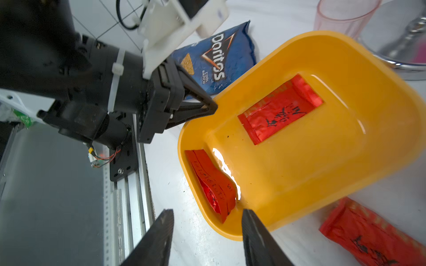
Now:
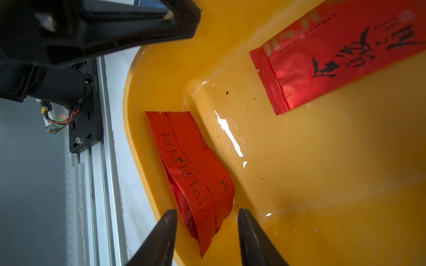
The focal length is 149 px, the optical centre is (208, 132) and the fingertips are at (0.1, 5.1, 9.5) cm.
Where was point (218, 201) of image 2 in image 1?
[227, 195]
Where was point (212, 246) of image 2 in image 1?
[227, 220]
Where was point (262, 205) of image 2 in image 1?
[251, 200]
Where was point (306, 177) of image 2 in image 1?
[272, 181]
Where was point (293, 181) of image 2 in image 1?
[266, 184]
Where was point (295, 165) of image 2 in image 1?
[266, 176]
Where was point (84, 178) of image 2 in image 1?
[121, 200]
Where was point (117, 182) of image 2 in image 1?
[150, 200]
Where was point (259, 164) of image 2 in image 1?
[247, 175]
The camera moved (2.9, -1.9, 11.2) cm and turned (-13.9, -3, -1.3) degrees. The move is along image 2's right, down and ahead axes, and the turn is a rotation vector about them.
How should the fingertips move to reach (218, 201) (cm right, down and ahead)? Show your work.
In image 1: (227, 195)
Lens distortion: small
Corrected for the turn = (227, 195) rotated by (13.9, 3, 1.3) degrees = (232, 156)
Shift in y = 156 - 201 = -45 px
Pixels from centre = 156 - 132 = 24 px
Depth = (focal length × move down - pixels from centre × move ahead) / shift = (149 × (-1.9) - 24 × 11.2) / (-45) = (-283.1 - 268.8) / (-45) = -551.9 / (-45) = 12.3 cm
Right of the camera ≈ 0.8 cm
Down from the camera ≈ 5.3 cm
From the fingertips = (right, down, depth) - fingertips = (0.8, 5.3, 12.3) - (0.1, 5.1, 9.5) = (0.7, 0.2, 2.8) cm
Would the fingertips close on that exact spot? no
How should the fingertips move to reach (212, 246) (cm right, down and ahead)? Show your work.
In image 1: (227, 220)
Lens distortion: small
Corrected for the turn = (227, 220) rotated by (13.9, 3, 1.3) degrees = (231, 177)
Shift in y = 177 - 246 = -69 px
Pixels from centre = 177 - 132 = 45 px
Depth = (focal length × move down - pixels from centre × move ahead) / shift = (149 × (-1.9) - 45 × 11.2) / (-69) = (-283.1 - 504) / (-69) = -787.1 / (-69) = 11.4 cm
Right of the camera ≈ 0.3 cm
Down from the camera ≈ 8.1 cm
From the fingertips = (right, down, depth) - fingertips = (0.3, 8.1, 11.4) - (0.1, 5.1, 9.5) = (0.2, 3.0, 1.9) cm
Would the fingertips close on that exact spot? no
